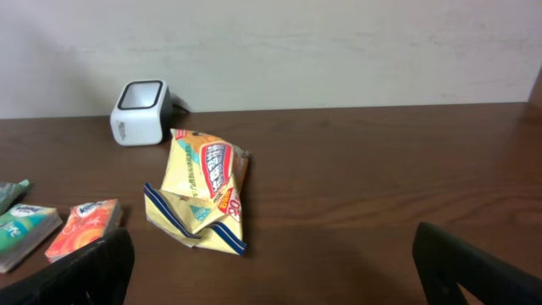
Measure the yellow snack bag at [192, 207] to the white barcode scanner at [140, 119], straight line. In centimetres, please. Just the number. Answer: 26.0
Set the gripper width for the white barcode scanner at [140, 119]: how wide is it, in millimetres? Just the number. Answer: 109
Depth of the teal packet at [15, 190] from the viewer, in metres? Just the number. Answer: 0.377
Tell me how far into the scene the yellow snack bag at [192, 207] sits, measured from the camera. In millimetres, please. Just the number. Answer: 285
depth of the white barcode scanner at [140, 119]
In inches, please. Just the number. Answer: 18.5
